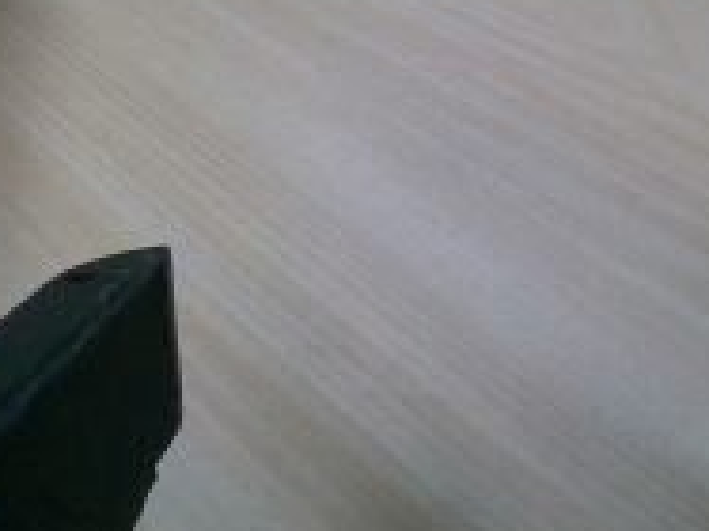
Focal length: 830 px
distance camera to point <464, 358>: 136 mm.
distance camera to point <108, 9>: 185 mm.
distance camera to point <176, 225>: 156 mm.
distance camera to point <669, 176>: 146 mm.
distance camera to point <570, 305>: 137 mm.
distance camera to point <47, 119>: 172 mm.
